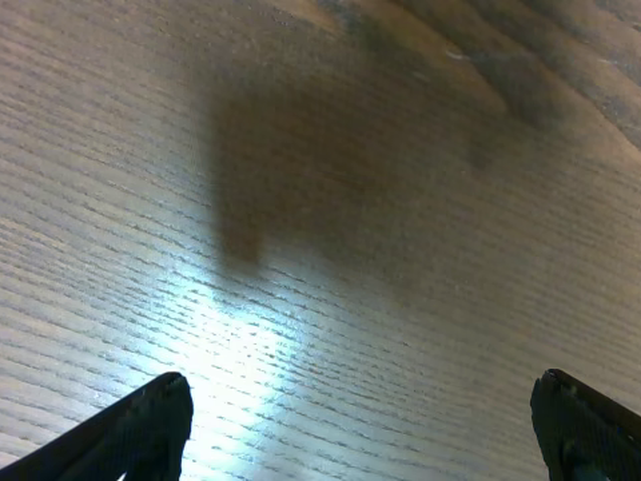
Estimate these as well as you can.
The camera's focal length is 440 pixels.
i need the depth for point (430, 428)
~162 mm

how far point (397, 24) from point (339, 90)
~27 mm

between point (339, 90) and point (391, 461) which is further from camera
Point (391, 461)

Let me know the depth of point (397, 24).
~135 mm

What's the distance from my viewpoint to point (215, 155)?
~142 mm

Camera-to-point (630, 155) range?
~145 mm

